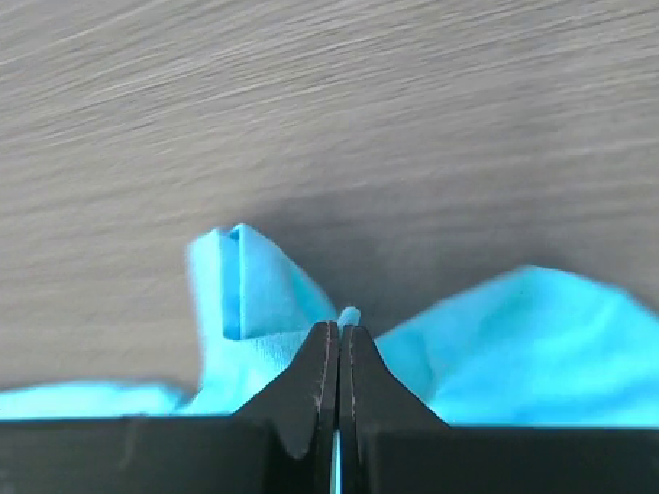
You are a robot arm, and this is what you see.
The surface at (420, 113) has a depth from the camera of 22.3 cm.
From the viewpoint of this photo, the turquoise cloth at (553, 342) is 18.8 cm away.
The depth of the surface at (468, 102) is 21.5 cm.
